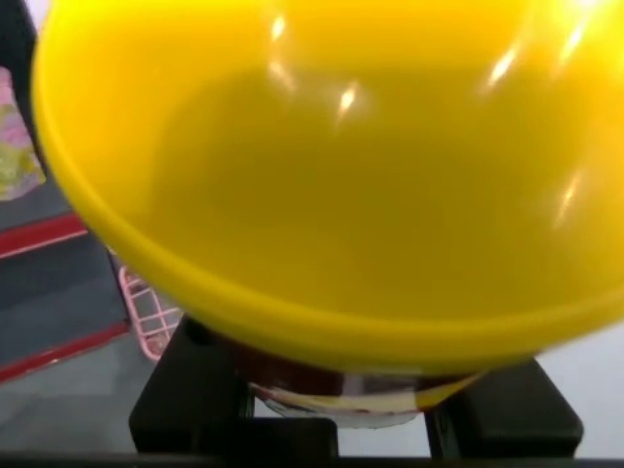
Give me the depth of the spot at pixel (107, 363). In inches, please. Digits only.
41.6

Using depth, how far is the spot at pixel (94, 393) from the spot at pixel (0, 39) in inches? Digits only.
30.9

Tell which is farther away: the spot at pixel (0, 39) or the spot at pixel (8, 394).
spot at pixel (8, 394)

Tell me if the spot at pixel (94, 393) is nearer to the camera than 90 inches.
yep

